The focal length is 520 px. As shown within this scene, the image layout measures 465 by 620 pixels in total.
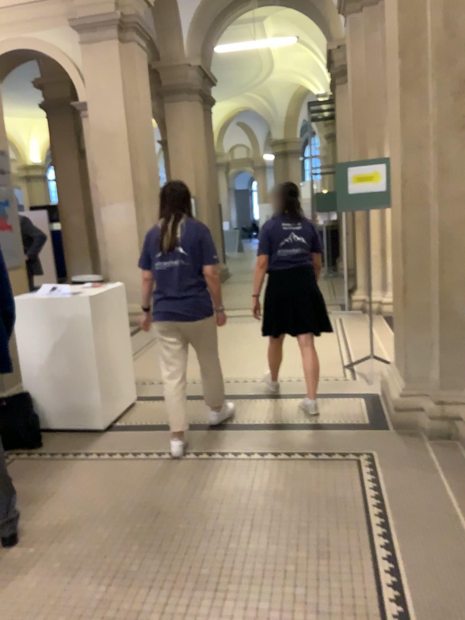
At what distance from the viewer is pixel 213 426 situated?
3594 millimetres

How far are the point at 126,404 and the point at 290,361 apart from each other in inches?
65.6

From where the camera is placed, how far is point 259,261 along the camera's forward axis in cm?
378

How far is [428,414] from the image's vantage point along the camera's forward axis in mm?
3229

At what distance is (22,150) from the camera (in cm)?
418

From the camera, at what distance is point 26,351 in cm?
370

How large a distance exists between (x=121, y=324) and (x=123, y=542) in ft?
5.86

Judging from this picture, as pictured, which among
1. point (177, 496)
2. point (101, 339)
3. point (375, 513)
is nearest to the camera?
point (375, 513)

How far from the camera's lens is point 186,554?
2.26 metres

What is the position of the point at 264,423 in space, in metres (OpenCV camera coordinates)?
(0.23, 0.84, 3.63)

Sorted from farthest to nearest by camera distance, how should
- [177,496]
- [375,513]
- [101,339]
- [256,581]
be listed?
[101,339], [177,496], [375,513], [256,581]

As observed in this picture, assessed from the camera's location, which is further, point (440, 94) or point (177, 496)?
point (440, 94)

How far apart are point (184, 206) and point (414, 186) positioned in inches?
56.0

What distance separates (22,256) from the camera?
13.8 feet

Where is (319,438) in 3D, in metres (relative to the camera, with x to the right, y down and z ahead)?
(0.56, 0.86, 3.31)

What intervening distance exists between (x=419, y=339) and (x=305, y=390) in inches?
42.9

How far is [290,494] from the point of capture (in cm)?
269

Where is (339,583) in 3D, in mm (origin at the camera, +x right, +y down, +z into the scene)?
(418, 1088, 2021)

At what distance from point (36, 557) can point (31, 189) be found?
2963 mm

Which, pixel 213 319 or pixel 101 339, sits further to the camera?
pixel 101 339

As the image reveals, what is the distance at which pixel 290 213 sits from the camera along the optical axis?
3738 mm

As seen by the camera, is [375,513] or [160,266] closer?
[375,513]

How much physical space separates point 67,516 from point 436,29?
3313 millimetres
